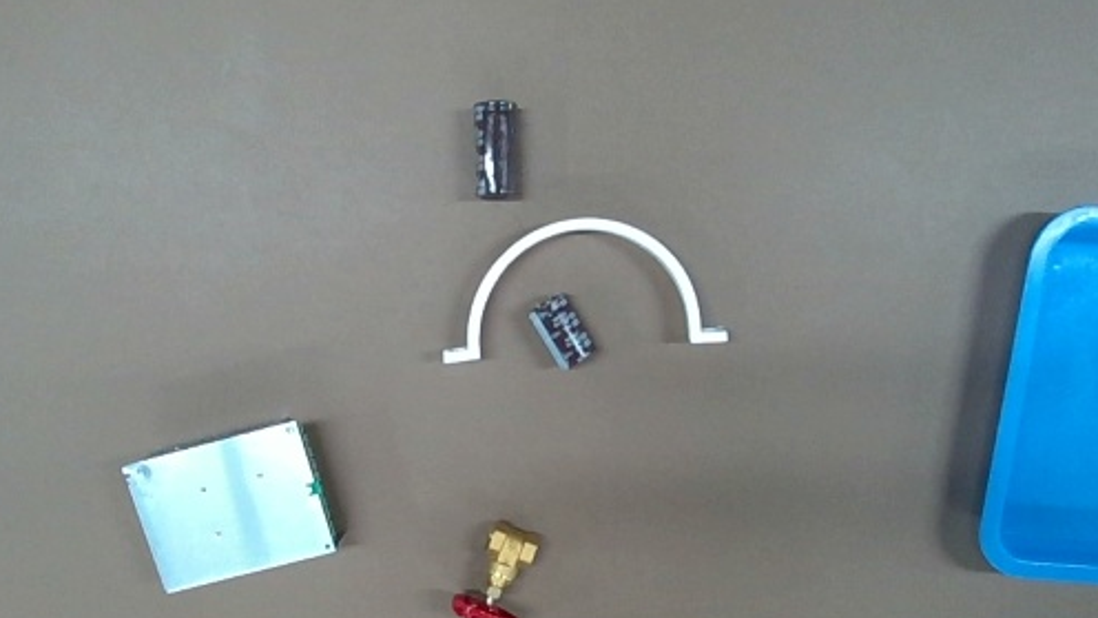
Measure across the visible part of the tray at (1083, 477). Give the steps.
Actual size: about 26.3 cm
Edges: (1080, 209), (1080, 579)
Apparent size = 579 - 209 = 370 px
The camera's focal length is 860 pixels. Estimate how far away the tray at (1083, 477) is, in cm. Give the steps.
Depth = focal length * actual size / apparent size = 860 * 26.3 / 370 = 61.1 cm
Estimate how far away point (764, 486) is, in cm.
63.8
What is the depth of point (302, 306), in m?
0.619
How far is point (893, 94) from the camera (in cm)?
58.8
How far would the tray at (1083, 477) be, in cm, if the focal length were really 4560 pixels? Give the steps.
Depth = focal length * actual size / apparent size = 4560 * 26.3 / 370 = 324.1 cm
